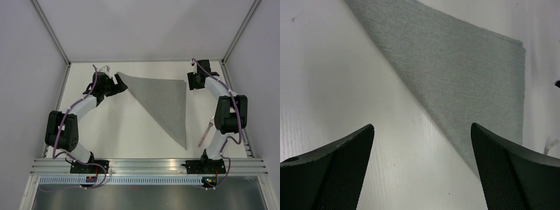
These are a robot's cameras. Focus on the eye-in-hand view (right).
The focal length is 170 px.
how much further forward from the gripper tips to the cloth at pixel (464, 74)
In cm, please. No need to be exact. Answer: 18
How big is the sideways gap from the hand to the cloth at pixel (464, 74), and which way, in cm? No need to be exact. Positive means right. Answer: 8
